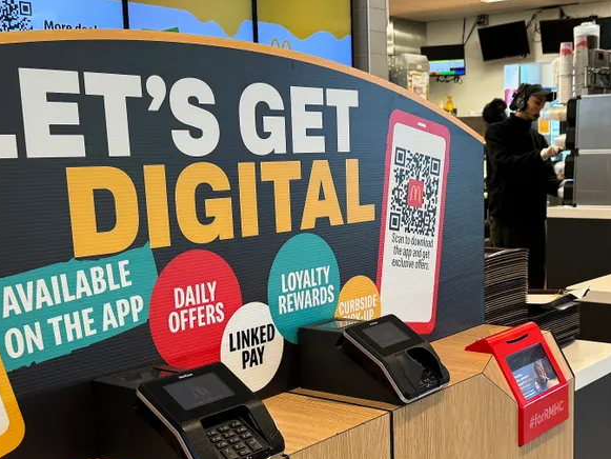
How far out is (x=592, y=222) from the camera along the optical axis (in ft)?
16.4

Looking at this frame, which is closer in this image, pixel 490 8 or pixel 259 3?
pixel 259 3

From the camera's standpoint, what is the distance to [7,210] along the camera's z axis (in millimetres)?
1150

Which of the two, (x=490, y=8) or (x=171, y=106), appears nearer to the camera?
(x=171, y=106)

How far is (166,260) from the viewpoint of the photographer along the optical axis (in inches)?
53.0

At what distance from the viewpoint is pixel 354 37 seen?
4973 mm

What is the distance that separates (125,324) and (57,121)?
1.07 feet

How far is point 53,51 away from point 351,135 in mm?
671

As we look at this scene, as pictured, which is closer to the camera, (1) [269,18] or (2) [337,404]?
(2) [337,404]

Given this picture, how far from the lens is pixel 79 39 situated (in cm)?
123

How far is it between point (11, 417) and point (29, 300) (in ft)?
0.53

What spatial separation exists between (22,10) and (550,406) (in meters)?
2.57

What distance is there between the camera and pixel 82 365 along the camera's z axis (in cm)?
125

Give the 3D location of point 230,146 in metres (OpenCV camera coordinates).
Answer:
(-0.13, -0.14, 1.43)

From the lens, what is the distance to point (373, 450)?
1349 mm

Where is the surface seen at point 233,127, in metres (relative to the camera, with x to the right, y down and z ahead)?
(-0.12, -0.18, 1.44)

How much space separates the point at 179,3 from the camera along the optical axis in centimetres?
395

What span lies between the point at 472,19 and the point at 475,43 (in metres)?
0.29

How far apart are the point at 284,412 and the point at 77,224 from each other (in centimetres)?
48

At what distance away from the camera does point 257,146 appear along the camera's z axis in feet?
4.86

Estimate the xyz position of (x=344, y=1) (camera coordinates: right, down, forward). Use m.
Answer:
(0.23, -1.35, 4.88)

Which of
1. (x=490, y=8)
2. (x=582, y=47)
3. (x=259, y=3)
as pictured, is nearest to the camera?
(x=259, y=3)

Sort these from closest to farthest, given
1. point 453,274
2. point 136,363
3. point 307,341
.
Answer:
point 136,363 → point 307,341 → point 453,274
